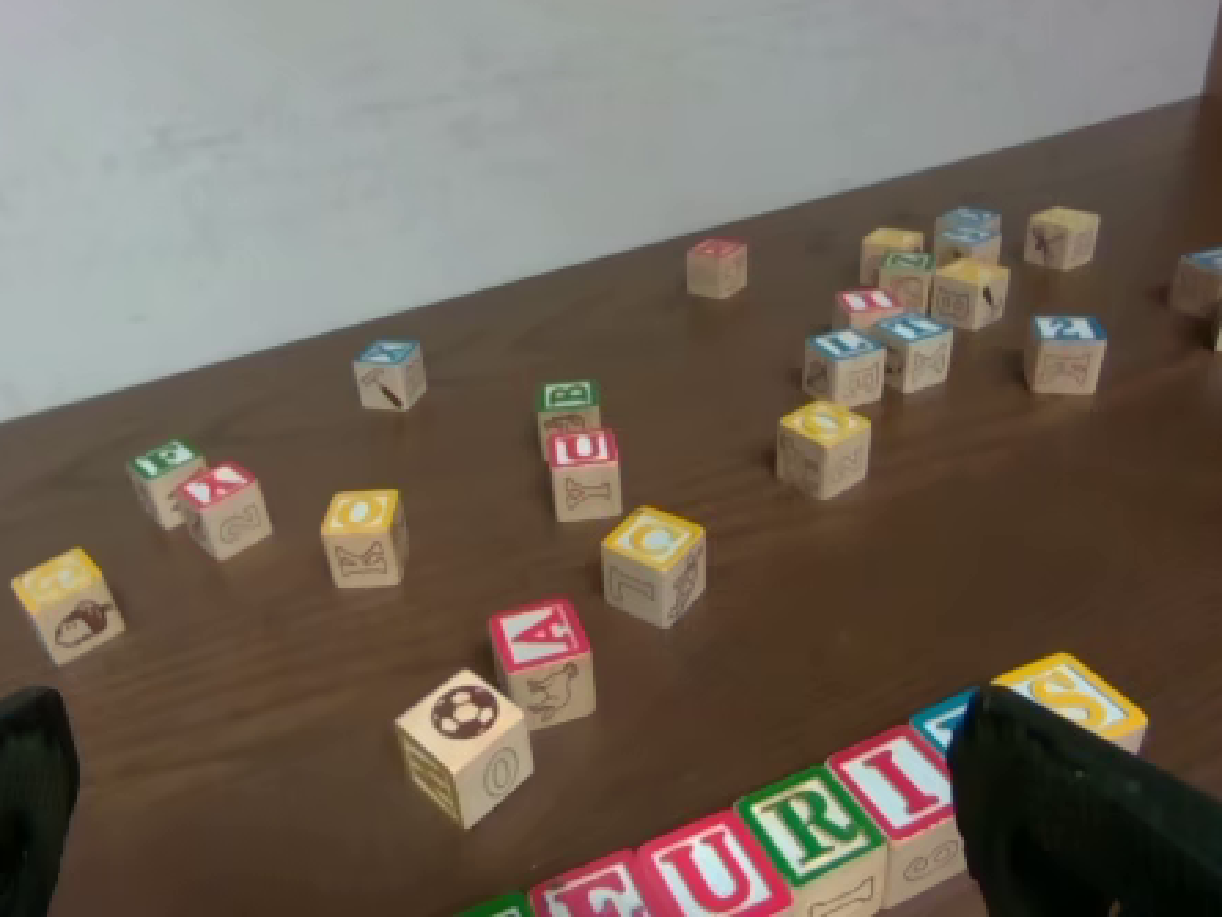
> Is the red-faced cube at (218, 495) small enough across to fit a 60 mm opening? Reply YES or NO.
YES
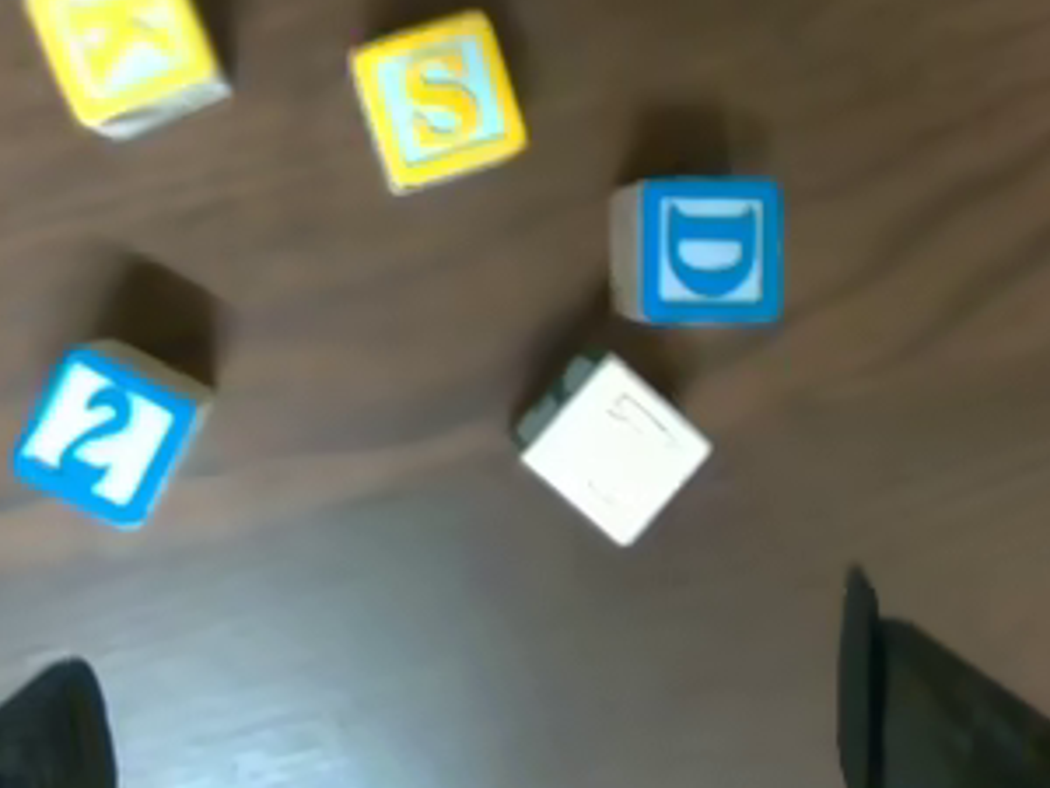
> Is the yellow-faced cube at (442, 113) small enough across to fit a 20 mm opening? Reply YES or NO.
NO
